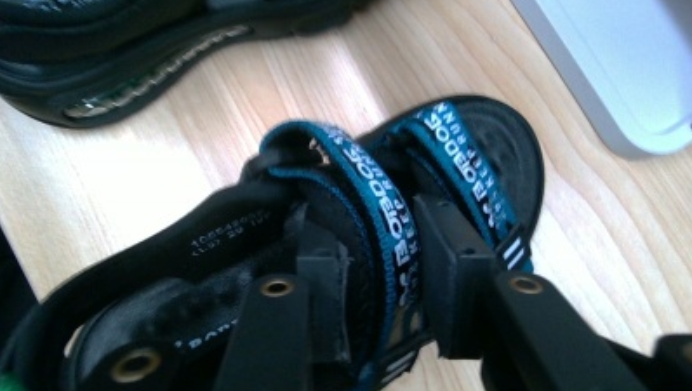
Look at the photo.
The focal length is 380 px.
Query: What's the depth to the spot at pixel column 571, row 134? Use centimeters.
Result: 18.2 centimeters.
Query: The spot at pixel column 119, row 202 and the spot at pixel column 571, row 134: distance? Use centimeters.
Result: 21.0 centimeters.
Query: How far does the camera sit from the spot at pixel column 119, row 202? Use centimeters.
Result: 16.0 centimeters.
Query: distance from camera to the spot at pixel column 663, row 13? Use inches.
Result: 7.3 inches.
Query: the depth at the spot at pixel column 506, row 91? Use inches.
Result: 7.1 inches.
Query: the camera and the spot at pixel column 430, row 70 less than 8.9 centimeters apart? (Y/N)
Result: N.
